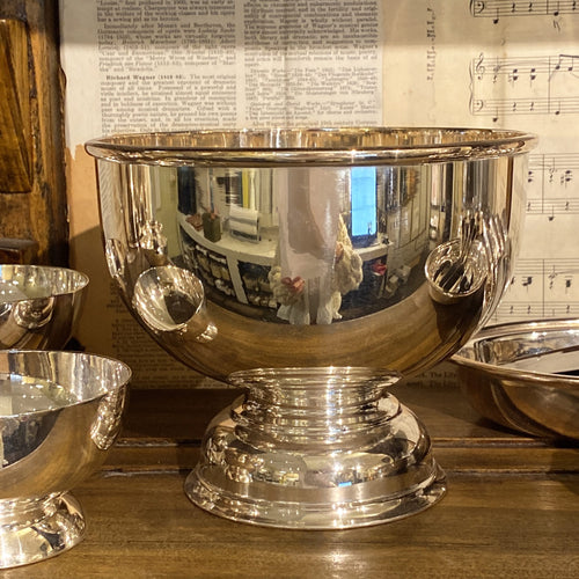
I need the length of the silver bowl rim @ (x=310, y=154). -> Around 197 millimetres.
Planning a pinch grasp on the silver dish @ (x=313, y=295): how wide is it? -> Around 175 millimetres.
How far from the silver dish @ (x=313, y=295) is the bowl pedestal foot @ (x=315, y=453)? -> Around 85 millimetres.
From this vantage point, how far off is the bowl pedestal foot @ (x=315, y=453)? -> Around 712 millimetres.
